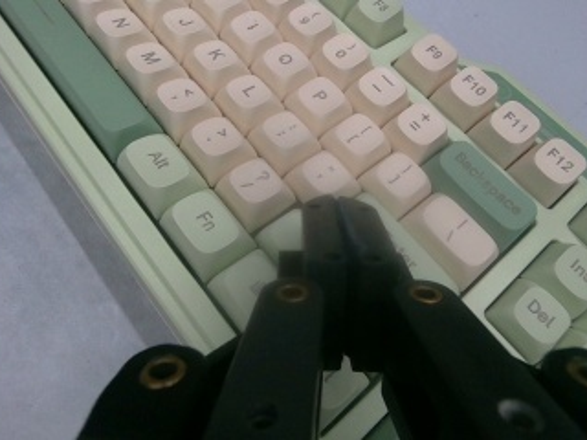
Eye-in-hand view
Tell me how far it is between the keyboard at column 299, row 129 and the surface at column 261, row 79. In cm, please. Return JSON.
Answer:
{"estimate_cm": 2.7}
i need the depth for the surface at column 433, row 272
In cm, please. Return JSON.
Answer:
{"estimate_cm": 10.9}
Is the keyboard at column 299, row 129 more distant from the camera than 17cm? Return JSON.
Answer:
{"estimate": false}
